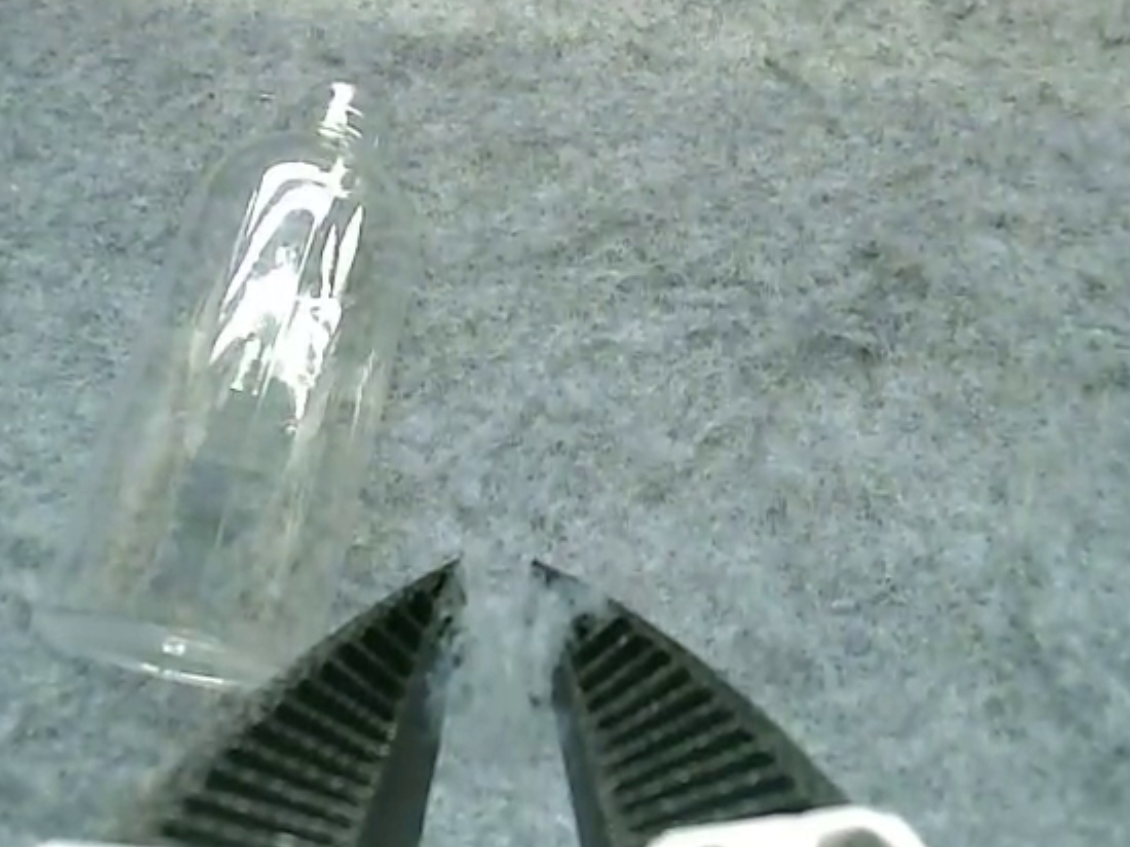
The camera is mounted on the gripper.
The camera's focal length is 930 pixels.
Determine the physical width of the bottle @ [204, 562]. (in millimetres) It measures about 50 mm.
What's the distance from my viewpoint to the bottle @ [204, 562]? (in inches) The depth is 6.6 in.
